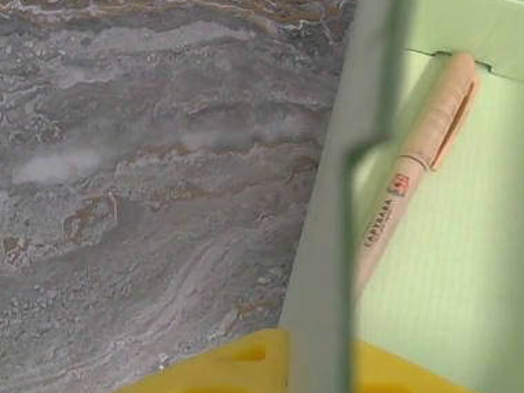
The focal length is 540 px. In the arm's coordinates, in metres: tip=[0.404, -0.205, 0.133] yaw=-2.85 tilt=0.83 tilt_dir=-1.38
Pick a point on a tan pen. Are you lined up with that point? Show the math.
Tan pen: at (407, 183)
Spot straight below the gripper: (256, 363)
Error right in the picture ≈ 0.055 m
Error up in the picture ≈ 0.064 m
Picture right, in the arm's axes = (cos(yaw), sin(yaw)) = (cos(-2.85), sin(-2.85)) = (-0.958, -0.287)
Picture up, in the arm's axes = (-sin(yaw), cos(yaw)) = (0.287, -0.958)
Move = error right · picture right + error up · picture up = 0.055 · (-0.958, -0.287) + 0.064 · (0.287, -0.958) = (-0.034, -0.077) m
Target = tip + move = (0.404, -0.205) + (-0.034, -0.077) = (0.370, -0.282) m
Length of the move = √((-0.034)² + (-0.077)²) = 0.084 m
Lined up (within 0.02 m)? 0.084 ≥ 0.02, so no
